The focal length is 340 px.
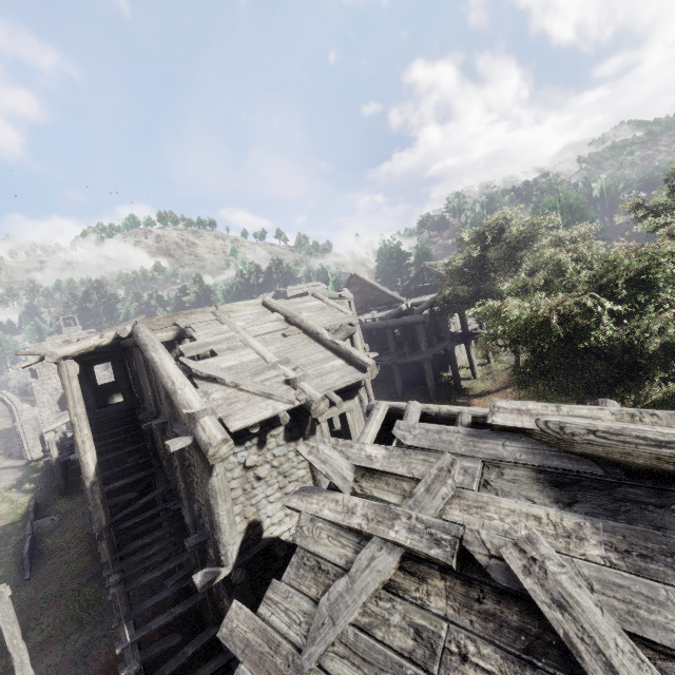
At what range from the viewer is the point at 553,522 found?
3096 millimetres

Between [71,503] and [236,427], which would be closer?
[236,427]

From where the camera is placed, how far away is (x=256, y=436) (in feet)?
26.6

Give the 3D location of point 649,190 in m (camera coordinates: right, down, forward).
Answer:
(63.89, -30.16, 69.19)

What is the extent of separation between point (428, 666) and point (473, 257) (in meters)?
18.1

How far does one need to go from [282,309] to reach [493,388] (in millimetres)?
14488

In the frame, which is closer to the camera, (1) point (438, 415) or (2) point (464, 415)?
(2) point (464, 415)

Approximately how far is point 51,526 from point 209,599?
18421 mm

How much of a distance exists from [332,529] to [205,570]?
4942mm

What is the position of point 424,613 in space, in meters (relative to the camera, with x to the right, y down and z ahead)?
(0.80, 2.53, 3.10)

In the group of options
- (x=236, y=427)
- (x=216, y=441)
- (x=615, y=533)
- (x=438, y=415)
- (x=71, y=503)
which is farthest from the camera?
(x=71, y=503)

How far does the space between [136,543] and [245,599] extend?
5478 millimetres

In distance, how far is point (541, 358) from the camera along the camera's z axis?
9984 mm

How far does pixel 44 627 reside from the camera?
13.4 metres

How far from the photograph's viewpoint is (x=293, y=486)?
8.52m

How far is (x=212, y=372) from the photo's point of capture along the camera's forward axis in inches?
346

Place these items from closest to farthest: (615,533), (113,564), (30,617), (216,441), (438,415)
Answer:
(615,533) → (438,415) → (216,441) → (113,564) → (30,617)

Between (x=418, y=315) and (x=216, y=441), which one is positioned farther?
(x=418, y=315)

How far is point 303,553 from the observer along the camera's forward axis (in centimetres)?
419

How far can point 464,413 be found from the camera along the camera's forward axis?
4.53m

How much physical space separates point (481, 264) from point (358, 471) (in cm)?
1773

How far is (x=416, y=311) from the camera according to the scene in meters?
20.1

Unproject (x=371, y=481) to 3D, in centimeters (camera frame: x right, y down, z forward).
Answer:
(45, 190, 446)
